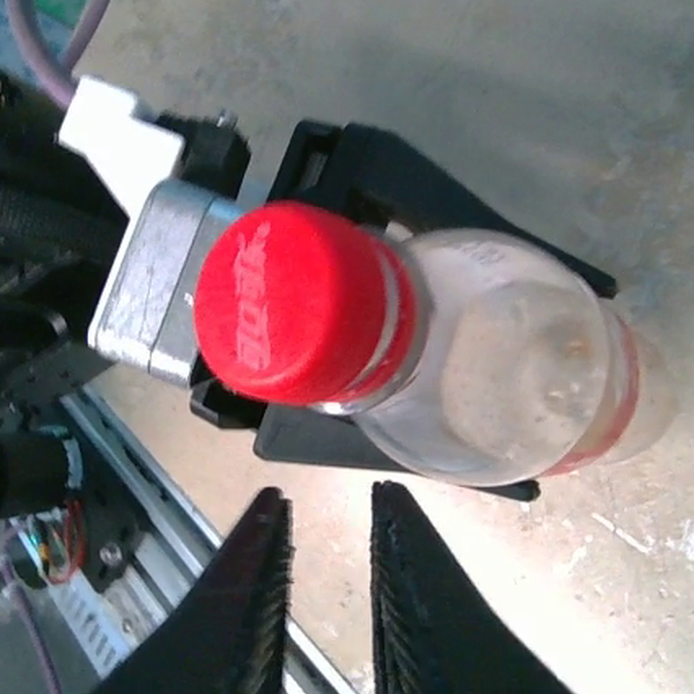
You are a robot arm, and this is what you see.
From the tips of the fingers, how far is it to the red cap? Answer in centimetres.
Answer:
3
